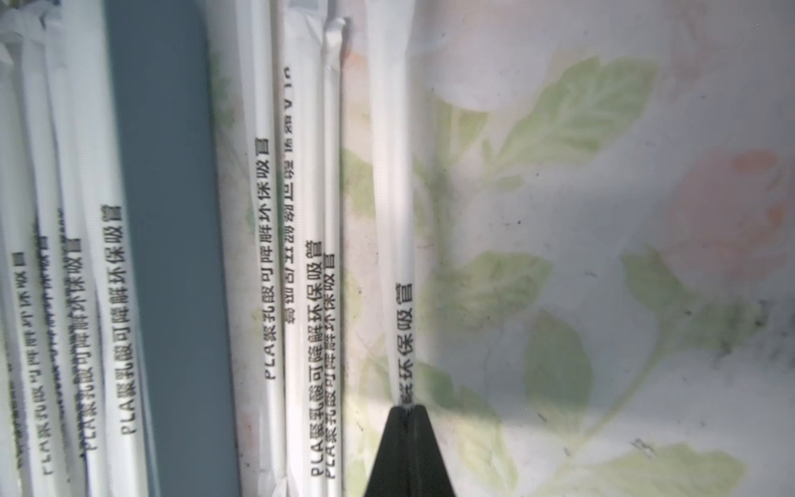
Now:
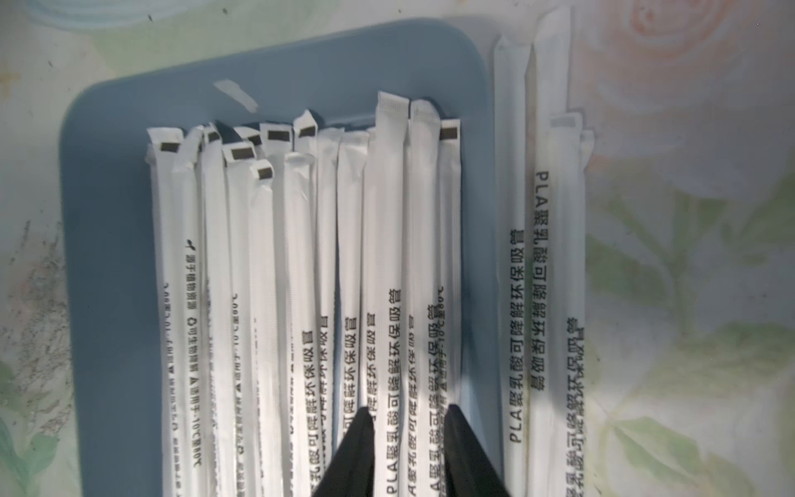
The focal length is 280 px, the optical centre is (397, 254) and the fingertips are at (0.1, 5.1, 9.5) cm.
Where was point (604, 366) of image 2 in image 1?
[366, 299]
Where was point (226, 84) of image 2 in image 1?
out of view
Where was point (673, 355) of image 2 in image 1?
[431, 286]
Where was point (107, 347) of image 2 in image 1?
out of view
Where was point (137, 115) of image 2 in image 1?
out of view
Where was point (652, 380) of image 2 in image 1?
[410, 314]
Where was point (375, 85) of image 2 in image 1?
out of view
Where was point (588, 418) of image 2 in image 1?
[350, 354]
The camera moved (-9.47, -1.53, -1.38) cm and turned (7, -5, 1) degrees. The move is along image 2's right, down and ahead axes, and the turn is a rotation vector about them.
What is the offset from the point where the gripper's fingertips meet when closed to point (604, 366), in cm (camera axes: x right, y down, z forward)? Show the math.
In image 1: (366, 299)
Lens distortion: small
Without the rotation = (366, 299) rotated by (-7, 5, -1) degrees = (391, 335)
Shift in x = 391 - 604 = -213 px
Pixels from centre = 391 - 397 = -6 px
Depth = (focal length * move right - pixels from centre * move ahead) / shift = (280 * (-9.47) - (-6) * (-1.38)) / (-213) = (-2651.6 - 8.28) / (-213) = -2659.88 / (-213) = 12.5 cm
Right of the camera ~ 9.3 cm
Down from the camera ~ 4.7 cm
From the fingertips = (right, down, depth) - fingertips = (9.3, 4.7, 12.5) - (0.1, 5.1, 9.5) = (9.2, -0.4, 3.0) cm
Is that point where the fingertips would close? no
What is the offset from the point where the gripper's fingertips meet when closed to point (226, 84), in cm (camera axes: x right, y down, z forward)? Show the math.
In image 1: out of view, so can't triangulate
Depth ~ 12.4 cm
Right of the camera ~ -7.6 cm
Down from the camera ~ -7.1 cm
From the fingertips = (right, down, depth) - fingertips = (-7.6, -7.1, 12.4) - (0.1, 5.1, 9.5) = (-7.7, -12.2, 2.9) cm
Is that point where the fingertips would close? no
